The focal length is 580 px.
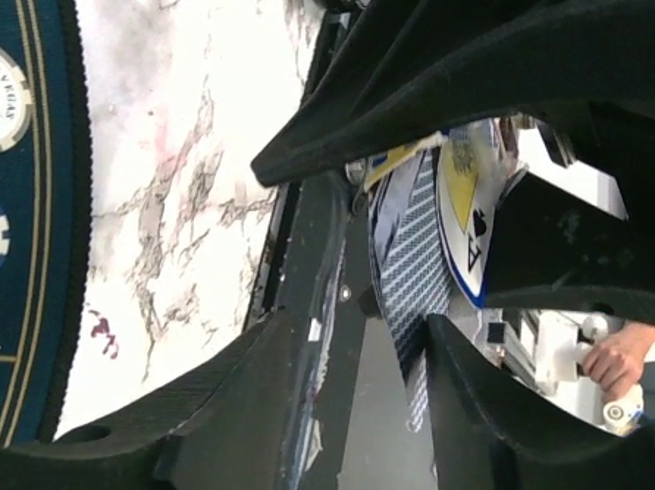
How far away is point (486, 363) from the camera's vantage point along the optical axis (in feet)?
0.34

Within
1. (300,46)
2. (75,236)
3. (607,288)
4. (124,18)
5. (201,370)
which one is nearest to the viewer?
(201,370)

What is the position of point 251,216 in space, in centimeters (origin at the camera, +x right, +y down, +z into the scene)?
(-4.4, -1.7, 34.7)

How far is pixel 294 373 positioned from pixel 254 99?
0.585ft

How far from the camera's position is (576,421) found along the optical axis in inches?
3.00

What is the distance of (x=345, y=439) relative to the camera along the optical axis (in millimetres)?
442

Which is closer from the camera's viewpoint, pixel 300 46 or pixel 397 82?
pixel 397 82

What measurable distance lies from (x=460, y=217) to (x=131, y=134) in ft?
0.55

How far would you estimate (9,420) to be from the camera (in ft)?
0.71

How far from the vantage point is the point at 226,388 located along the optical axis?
9.5cm

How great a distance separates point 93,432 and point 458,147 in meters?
0.13

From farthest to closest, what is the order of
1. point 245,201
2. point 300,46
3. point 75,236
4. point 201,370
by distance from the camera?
point 300,46
point 245,201
point 75,236
point 201,370

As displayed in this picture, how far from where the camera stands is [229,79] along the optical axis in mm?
330

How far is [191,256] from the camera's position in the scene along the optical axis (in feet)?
1.00

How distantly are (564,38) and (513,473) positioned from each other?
8.1 cm

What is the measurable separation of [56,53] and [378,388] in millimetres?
360

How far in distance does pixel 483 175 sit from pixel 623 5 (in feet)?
0.33

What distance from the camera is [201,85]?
0.31 meters

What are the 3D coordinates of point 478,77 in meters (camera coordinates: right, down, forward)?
(0.032, -0.036, 0.120)

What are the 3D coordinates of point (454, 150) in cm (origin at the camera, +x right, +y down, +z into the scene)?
(3.7, -2.8, 16.7)

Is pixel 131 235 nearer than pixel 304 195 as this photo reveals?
Yes

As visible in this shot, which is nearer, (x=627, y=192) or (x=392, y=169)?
(x=392, y=169)

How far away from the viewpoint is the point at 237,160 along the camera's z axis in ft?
1.10
